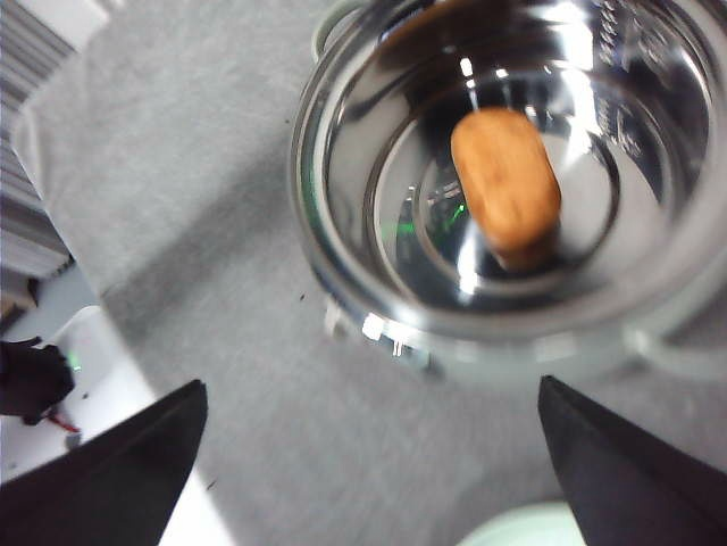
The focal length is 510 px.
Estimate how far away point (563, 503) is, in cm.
31.6
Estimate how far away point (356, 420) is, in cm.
37.8
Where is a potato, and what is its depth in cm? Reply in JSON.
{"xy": [506, 182], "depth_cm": 29.1}
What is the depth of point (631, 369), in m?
0.327
